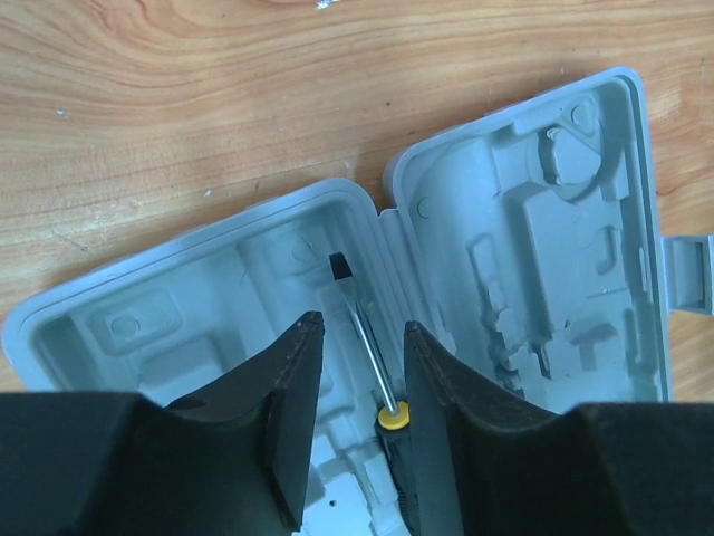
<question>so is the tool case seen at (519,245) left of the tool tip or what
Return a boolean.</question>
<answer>False</answer>
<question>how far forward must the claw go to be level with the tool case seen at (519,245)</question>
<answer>5.4 centimeters.</answer>
